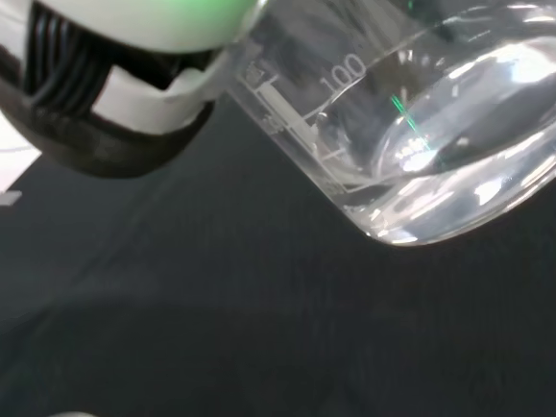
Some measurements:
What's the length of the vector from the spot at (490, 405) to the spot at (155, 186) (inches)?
The direct distance between the spot at (490, 405) and the spot at (155, 186) works out to 13.0 in.
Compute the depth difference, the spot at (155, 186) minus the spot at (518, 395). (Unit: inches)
With the spot at (518, 395) set to zero depth, the spot at (155, 186) sits at 10.1 in.
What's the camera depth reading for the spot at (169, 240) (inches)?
The distance from the camera to the spot at (169, 240) is 16.6 in.
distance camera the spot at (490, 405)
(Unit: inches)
The spot at (490, 405) is at a depth of 9.2 in.
